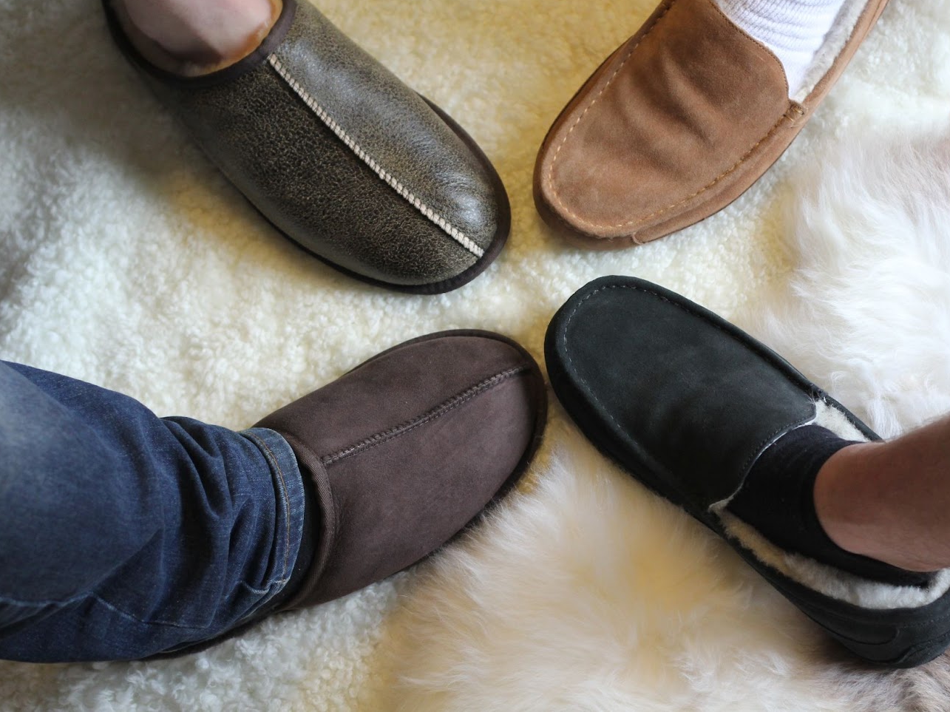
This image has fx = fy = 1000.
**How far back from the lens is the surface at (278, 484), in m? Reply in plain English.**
The camera sees the surface at (278, 484) at a depth of 0.490 m.

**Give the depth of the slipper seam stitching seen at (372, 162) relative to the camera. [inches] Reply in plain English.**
The camera sees the slipper seam stitching seen at (372, 162) at a depth of 21.2 in.

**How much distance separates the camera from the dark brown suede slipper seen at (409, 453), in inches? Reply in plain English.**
Looking through the camera, the dark brown suede slipper seen at (409, 453) is about 21.2 in away.

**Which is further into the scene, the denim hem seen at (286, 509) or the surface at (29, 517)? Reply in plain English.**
When the denim hem seen at (286, 509) and the surface at (29, 517) are compared by camera distance, the farther is the denim hem seen at (286, 509).

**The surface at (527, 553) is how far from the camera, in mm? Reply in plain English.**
The range from the camera to the surface at (527, 553) is 535 mm.

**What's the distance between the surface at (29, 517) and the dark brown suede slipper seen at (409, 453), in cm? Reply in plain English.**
The direct distance between the surface at (29, 517) and the dark brown suede slipper seen at (409, 453) works out to 19.9 cm.

